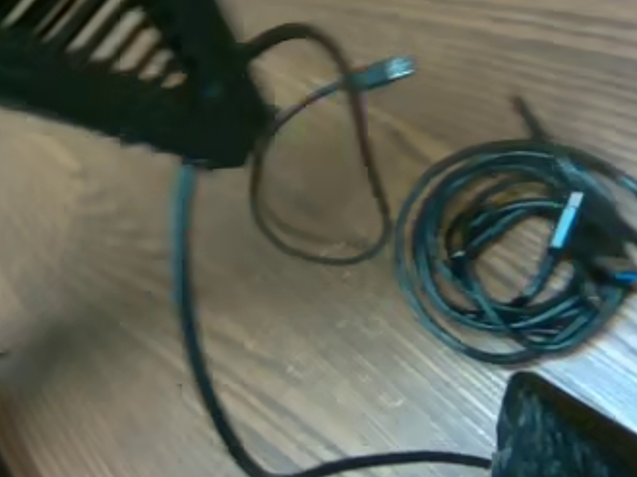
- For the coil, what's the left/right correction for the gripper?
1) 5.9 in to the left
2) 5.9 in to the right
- 2) 5.9 in to the right
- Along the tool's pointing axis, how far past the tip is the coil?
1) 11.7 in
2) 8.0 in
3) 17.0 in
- 2) 8.0 in
